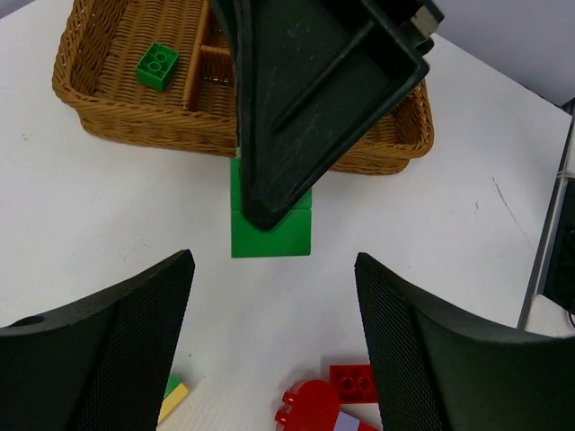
Taking leftward in the camera view as positive, is the sideways position of the green lego at (x=156, y=66) minus that of the gripper positive or negative? Answer in JSON. Answer: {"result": "positive"}
If a tape measure were stretched from the green brick at (x=288, y=238) to the green lego at (x=156, y=66), which way would it unroll in the image, right or left? Answer in JSON. Answer: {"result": "left"}
If a sonar at the camera pinged, whose echo would come back first, the green lego at (x=156, y=66) or the green brick at (x=288, y=238)? Answer in JSON. Answer: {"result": "the green brick"}
Would the wicker tray at (x=109, y=33) be cut away before the middle if you cropped the photo bit by bit from its left side? Answer in JSON. Answer: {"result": "yes"}
